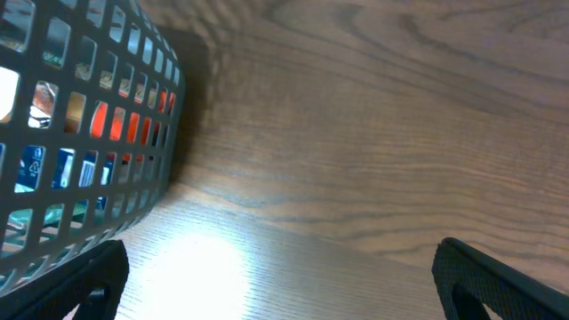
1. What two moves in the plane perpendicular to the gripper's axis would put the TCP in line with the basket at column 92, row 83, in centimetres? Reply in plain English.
Lining up the fingers on the basket at column 92, row 83 means moving them 12.7 cm to the left and 3.8 cm up.
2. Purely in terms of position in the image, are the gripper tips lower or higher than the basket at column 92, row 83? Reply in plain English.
In the image, the gripper tips appear lower than the basket at column 92, row 83.
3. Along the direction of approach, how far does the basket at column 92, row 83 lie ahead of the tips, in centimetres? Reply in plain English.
The along-axis distance from the fingertips to the basket at column 92, row 83 works out to 12.1 cm.
